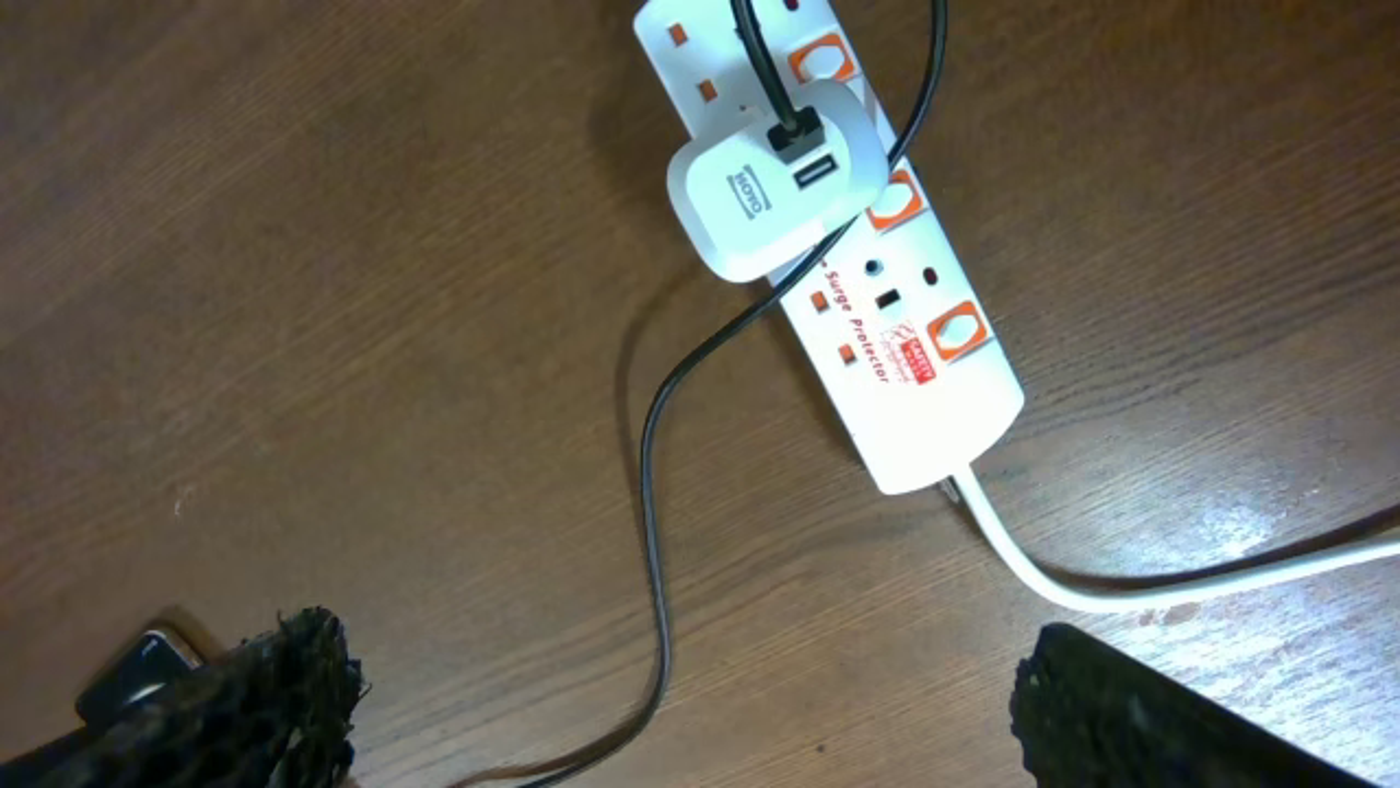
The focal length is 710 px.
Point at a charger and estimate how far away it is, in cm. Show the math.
Location: (771, 187)
Endpoints: (685, 229), (876, 133)
Apparent size = sqrt((876 - 685)^2 + (229 - 133)^2) = 214 px
True size: about 6.8 cm
Depth = focal length * true size / apparent size = 710 * 6.8 / 214 = 22.6 cm
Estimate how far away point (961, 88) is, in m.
0.27
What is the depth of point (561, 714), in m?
0.33
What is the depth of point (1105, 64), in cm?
26.5
